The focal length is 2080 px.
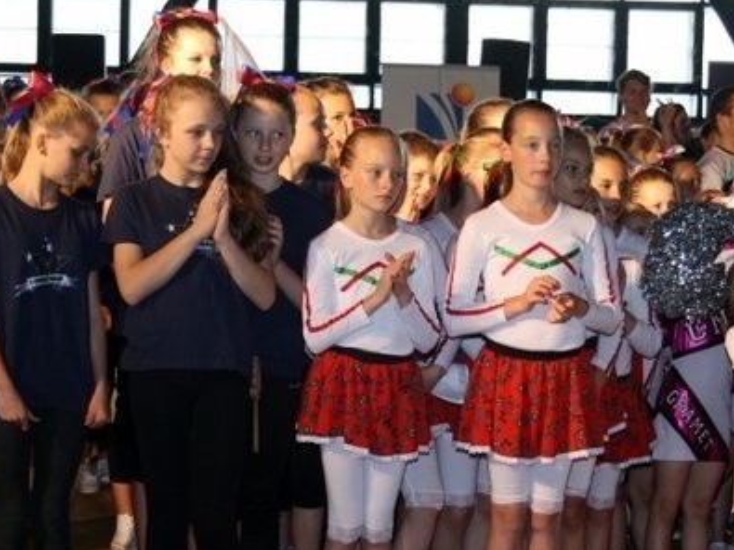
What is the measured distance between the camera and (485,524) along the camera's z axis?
6993mm

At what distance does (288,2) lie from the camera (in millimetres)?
23759

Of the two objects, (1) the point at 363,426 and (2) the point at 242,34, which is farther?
(2) the point at 242,34

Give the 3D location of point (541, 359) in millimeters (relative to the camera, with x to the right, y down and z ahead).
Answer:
(526, 255, 6260)

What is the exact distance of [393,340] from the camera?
628cm

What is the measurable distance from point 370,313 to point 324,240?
28 centimetres

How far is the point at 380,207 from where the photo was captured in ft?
20.6

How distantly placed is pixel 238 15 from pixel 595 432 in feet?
58.6

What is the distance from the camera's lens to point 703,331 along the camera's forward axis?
741 cm

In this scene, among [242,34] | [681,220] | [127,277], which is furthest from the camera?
[242,34]

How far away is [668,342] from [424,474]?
1359 millimetres

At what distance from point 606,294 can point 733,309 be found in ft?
2.97

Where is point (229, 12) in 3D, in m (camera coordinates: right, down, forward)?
(-1.56, -2.98, 23.62)

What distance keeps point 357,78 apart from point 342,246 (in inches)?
703

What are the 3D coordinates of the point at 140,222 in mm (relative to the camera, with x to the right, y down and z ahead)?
(-666, -156, 6129)

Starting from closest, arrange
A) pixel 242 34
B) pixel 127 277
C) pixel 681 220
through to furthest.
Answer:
pixel 127 277, pixel 681 220, pixel 242 34

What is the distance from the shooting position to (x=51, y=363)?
6.19 metres

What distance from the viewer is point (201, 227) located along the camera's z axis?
5963mm

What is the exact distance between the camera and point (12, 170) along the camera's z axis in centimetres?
638

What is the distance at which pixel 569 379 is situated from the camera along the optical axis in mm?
6262

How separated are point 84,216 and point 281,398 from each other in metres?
0.83

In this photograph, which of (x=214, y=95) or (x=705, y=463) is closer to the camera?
(x=214, y=95)
